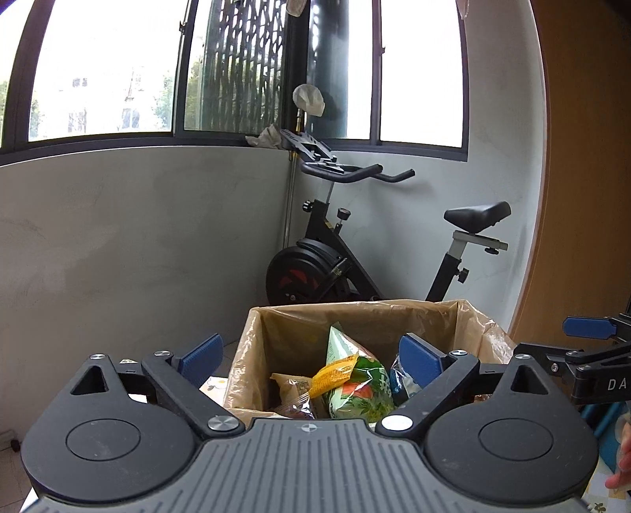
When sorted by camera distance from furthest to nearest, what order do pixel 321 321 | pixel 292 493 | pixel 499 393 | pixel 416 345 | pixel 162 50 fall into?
pixel 162 50
pixel 321 321
pixel 416 345
pixel 499 393
pixel 292 493

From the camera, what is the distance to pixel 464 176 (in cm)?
114.1

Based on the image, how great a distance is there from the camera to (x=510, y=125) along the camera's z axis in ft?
3.104

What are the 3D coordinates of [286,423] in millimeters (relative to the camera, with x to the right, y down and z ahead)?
(-6, 36, 61)

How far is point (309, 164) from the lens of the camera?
104.9 cm

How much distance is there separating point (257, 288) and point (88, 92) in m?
1.322

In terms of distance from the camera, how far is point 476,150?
1080mm

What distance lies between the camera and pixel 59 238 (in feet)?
2.382

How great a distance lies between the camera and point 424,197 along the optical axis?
1.272 metres

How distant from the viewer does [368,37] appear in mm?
1337

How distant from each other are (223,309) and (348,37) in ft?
5.781

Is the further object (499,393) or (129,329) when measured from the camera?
(129,329)

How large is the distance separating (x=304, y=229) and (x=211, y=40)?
1.241 m

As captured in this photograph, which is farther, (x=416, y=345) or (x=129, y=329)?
(x=129, y=329)

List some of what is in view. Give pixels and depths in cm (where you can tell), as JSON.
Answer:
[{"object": "brown wrapped snack", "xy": [292, 389]}, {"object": "exercise bike", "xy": [341, 246], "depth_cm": 128.0}, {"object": "blue packet", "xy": [400, 381]}, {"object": "wooden panel", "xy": [584, 197]}, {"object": "green packet", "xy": [355, 391], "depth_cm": 26.7}, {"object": "tan plastic bag", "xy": [276, 328], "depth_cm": 38.3}]

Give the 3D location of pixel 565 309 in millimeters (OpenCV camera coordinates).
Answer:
(604, 100, 518)

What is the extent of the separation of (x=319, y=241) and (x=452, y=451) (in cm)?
130.3

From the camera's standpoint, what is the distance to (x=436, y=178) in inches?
47.99
